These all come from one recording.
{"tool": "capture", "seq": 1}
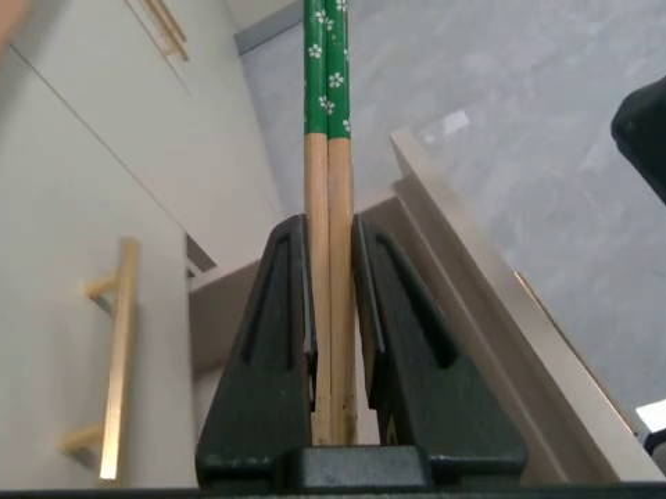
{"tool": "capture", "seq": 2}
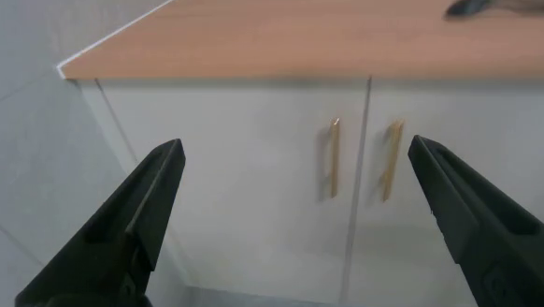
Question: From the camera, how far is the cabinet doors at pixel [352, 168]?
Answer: Around 480 mm

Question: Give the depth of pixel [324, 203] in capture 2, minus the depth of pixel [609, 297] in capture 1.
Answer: -346 mm

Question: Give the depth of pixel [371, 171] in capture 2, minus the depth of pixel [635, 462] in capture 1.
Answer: 257 mm

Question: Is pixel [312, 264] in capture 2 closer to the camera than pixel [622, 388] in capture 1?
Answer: Yep

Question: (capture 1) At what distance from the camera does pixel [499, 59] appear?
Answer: Around 1386 mm

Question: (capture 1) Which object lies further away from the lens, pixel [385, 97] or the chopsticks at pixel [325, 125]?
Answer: Pixel [385, 97]

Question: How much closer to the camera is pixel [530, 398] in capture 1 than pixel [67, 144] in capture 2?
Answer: 178 mm

